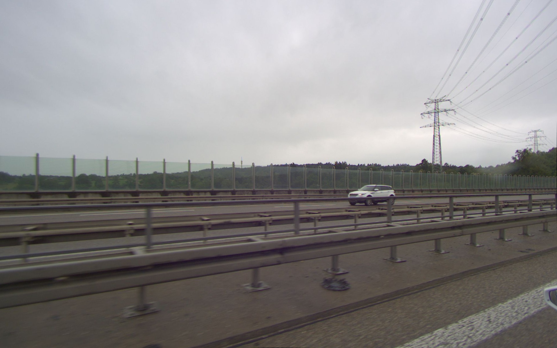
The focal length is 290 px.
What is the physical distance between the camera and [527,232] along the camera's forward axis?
26.2 ft

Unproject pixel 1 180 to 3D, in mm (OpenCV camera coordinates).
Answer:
(-18003, 283, 18388)

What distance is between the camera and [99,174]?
21.1 m

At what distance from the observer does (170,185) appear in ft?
77.1

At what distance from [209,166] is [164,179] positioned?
154 inches

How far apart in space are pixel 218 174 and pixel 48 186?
12.0 meters

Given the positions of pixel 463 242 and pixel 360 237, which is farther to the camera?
pixel 463 242

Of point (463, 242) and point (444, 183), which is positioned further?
point (444, 183)

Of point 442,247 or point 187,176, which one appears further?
point 187,176

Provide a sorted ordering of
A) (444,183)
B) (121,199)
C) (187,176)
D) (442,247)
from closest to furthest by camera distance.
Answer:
(442,247) < (121,199) < (187,176) < (444,183)

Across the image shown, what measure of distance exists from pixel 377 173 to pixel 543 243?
30507mm

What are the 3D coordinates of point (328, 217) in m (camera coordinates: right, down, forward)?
(1.27, 1.06, 7.60)

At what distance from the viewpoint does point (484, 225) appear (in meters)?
6.01

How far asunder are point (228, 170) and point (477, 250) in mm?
22250

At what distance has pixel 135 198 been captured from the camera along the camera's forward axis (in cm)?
2106

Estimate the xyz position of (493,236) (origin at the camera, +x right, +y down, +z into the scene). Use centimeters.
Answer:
(542, 146, 726)

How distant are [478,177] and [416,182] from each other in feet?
56.3

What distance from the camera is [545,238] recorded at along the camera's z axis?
720cm

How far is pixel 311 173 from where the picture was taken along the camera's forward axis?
30.7 meters

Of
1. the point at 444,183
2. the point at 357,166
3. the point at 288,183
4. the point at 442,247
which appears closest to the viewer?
the point at 442,247

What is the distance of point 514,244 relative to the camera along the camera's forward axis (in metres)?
6.41

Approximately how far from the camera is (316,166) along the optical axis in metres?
31.5

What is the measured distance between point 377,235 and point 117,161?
22.3 metres
